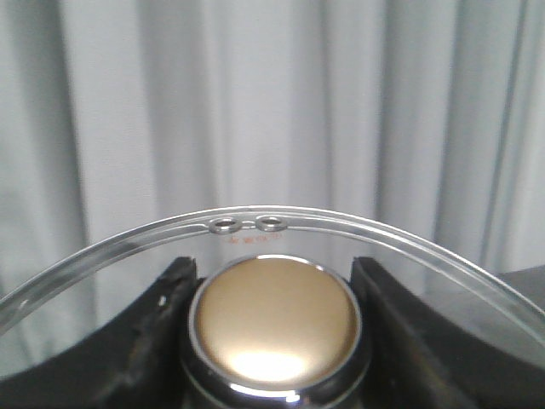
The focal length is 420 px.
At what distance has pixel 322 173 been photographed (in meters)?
0.560

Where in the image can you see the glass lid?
(383, 234)

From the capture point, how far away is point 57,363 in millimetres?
63

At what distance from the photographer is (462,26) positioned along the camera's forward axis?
1.942ft

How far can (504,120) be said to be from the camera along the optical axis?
0.658 m

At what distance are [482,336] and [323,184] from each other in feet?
1.287

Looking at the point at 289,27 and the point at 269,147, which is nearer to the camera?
the point at 289,27

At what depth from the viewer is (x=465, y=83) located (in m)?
0.623

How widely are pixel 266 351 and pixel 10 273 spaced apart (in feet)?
1.672

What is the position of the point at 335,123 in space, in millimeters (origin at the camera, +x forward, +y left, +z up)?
(570, -85, 87)

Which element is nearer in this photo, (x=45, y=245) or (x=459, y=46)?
(x=45, y=245)

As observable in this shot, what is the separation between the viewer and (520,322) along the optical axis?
18.6 cm

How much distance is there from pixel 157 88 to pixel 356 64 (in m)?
0.253

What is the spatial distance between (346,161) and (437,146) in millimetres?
145

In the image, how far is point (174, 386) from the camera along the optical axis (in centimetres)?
9.0

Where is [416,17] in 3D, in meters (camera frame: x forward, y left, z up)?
(0.569, -0.193, 0.228)

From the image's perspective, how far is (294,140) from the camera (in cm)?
50.9
